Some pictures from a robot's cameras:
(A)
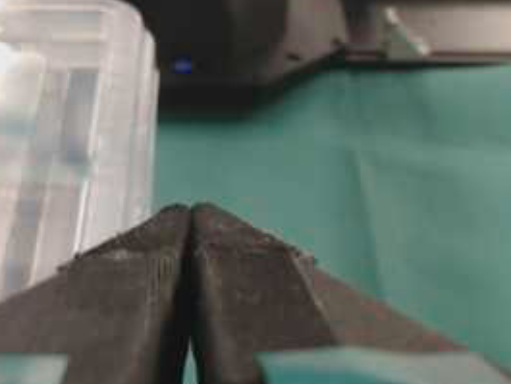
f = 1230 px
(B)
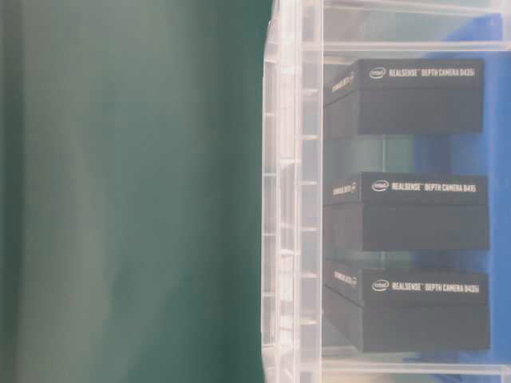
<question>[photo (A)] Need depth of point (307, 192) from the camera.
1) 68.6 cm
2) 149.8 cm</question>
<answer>1</answer>
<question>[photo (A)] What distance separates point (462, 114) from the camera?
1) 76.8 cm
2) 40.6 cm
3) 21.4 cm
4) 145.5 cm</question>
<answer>1</answer>
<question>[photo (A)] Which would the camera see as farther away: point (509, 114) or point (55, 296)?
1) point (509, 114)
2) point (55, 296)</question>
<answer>1</answer>
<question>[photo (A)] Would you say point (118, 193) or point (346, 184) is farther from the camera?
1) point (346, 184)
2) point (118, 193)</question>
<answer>1</answer>
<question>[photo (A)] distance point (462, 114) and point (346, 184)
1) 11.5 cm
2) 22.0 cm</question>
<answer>1</answer>
